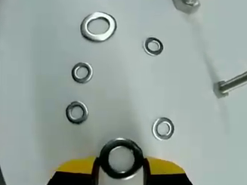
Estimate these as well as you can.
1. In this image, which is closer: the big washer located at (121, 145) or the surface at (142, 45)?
The big washer located at (121, 145).
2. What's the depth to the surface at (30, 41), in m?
About 0.144 m.
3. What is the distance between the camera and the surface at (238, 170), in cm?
About 12.5 cm.
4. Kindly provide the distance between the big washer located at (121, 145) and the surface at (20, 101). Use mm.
About 102 mm.
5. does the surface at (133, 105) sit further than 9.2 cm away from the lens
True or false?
True.
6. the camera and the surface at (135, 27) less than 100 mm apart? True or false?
False.
